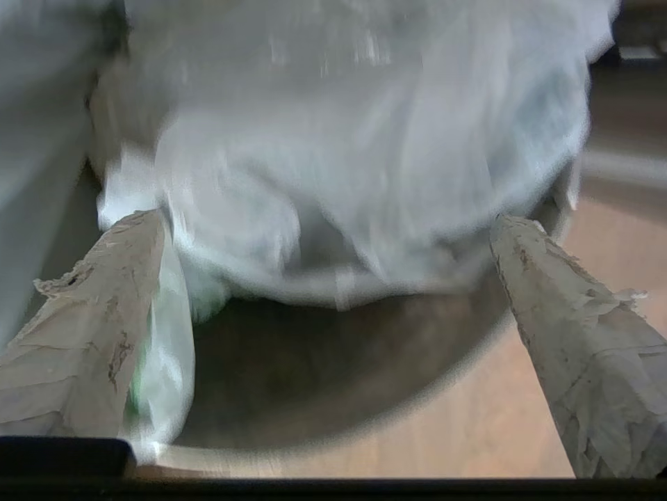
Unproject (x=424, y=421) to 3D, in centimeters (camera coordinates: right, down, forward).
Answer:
(12.1, 22.9, 61.2)

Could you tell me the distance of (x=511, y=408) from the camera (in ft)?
2.105

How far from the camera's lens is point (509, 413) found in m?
0.646

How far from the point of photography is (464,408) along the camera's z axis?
0.619m

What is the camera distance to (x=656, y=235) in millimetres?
579

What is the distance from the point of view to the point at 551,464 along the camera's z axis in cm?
71.6

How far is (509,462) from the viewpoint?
2.261ft

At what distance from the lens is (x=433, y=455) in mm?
643

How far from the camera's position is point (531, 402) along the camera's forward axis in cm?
64.7

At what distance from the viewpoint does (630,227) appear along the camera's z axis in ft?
1.846
